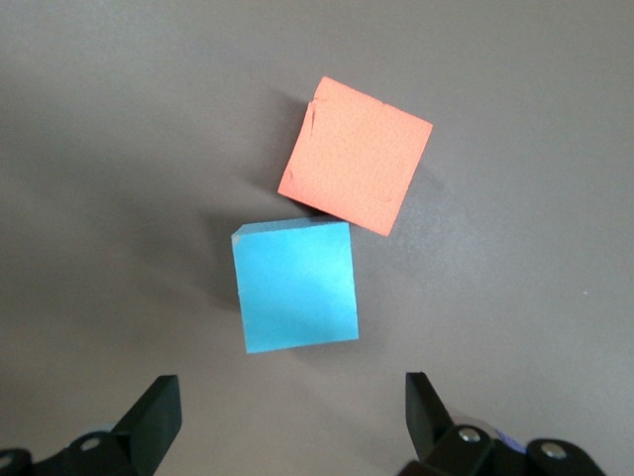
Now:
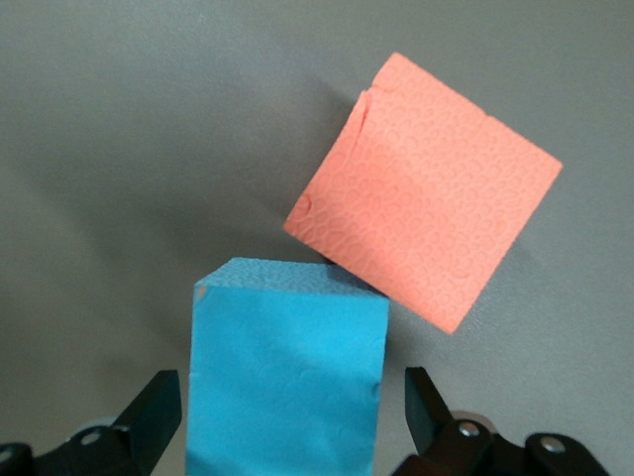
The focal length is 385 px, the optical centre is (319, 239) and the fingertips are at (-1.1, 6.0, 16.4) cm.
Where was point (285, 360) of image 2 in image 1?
[294, 271]
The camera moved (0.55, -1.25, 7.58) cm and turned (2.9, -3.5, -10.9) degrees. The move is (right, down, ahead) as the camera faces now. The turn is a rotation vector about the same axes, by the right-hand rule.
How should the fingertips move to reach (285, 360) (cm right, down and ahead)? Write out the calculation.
Match in image 1: (294, 271)
Lens distortion: small
Without the rotation = (294, 271) rotated by (-2.9, 3.5, 10.9) degrees = (310, 287)
Disparity in y = 287 - 360 = -73 px
Pixels from centre = 287 - 239 = 48 px
Depth = (focal length * move down - pixels from centre * move ahead) / disparity = (385 * (-1.25) - 48 * 7.58) / (-73) = (-481.25 - 363.84) / (-73) = -845.09 / (-73) = 11.6 cm
Right of the camera = (x - centre x) * depth / focal length = (285 - 319) * 11.6 / 385 = -1.0 cm
Down from the camera = (y - centre y) * depth / focal length = (360 - 239) * 11.6 / 385 = 3.6 cm
From the fingertips = (right, down, depth) - fingertips = (-1.0, 3.6, 11.6) - (-1.1, 6.0, 16.4) = (0.1, -2.4, -4.8) cm
Between the fingers? no
